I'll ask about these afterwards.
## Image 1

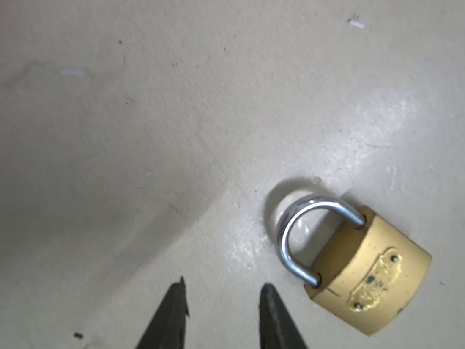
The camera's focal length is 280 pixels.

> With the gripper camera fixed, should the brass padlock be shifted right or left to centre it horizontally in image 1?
left
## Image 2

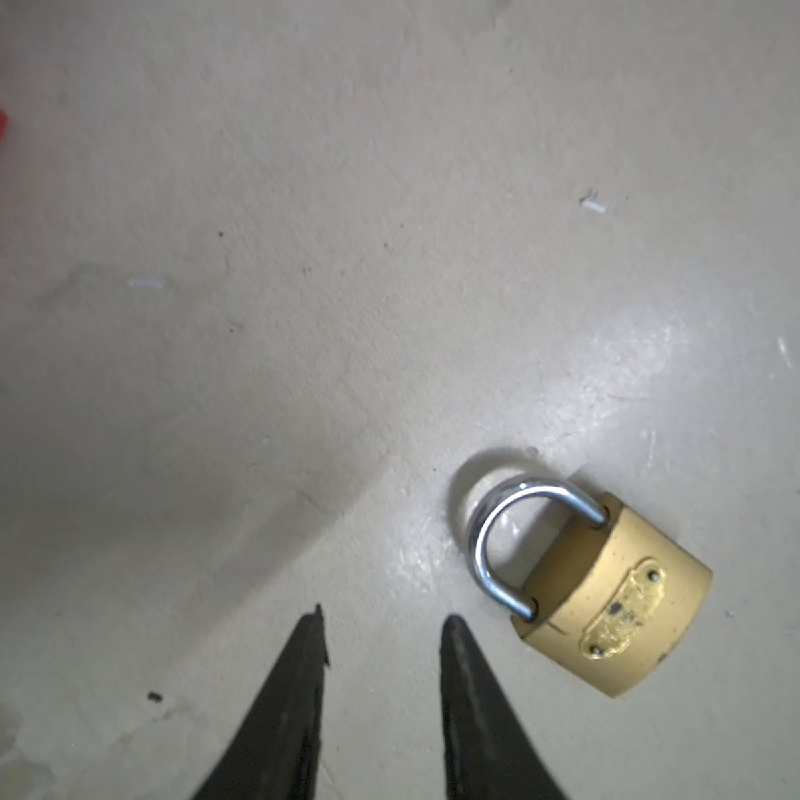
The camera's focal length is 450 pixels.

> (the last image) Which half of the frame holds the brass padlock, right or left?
right
